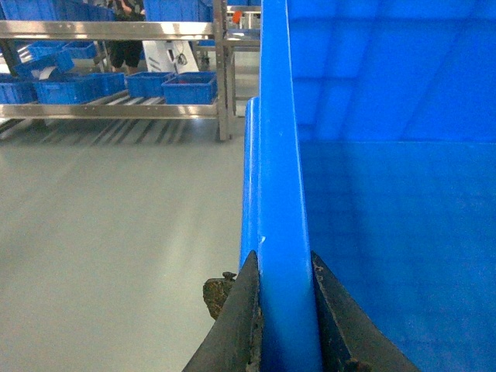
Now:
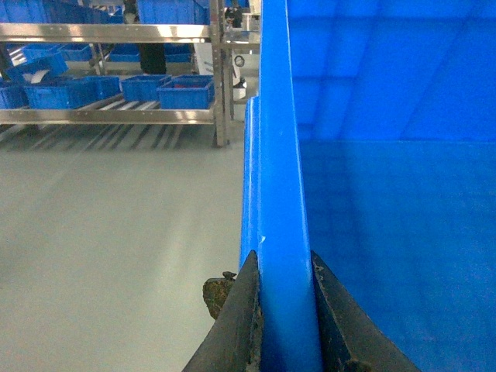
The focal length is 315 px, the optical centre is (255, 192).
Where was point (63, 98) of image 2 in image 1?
[70, 94]
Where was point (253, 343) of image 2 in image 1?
on the gripper
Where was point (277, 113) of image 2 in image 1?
moved
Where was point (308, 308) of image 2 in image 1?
on the gripper
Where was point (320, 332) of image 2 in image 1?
on the gripper
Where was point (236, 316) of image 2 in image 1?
on the gripper
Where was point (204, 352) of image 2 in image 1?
on the gripper
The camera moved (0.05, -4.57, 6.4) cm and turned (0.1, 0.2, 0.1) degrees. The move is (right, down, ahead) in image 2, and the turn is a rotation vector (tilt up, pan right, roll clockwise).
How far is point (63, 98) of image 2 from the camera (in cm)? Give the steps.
Same point in image 1: (70, 94)
Lens distortion: small
Corrected for the turn = (70, 94) rotated by (-0.1, -0.2, -0.1) degrees = (68, 95)
Disparity in x = 68 - 63 = 5 px, too small to triangulate
Depth ≈ 206.6 cm
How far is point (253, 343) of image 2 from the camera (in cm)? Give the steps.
Same point in image 1: it moves with the camera, so can't triangulate
Depth ≈ 8.2 cm
